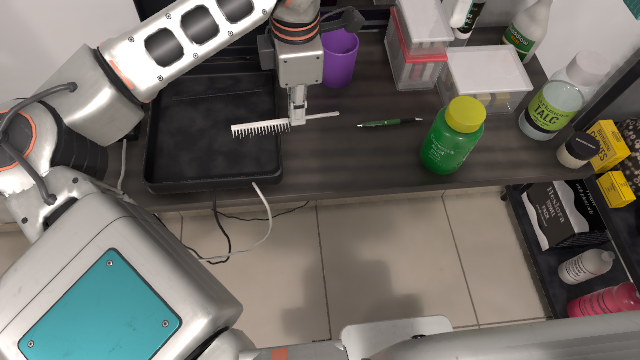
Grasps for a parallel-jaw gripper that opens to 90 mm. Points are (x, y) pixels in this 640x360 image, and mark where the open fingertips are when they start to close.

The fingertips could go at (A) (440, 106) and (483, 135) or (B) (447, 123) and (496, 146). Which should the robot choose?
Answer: A

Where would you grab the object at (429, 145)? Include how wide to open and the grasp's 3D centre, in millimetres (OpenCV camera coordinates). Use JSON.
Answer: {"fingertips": [[436, 111], [484, 135]], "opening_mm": 90, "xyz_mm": [243, -98, 680]}

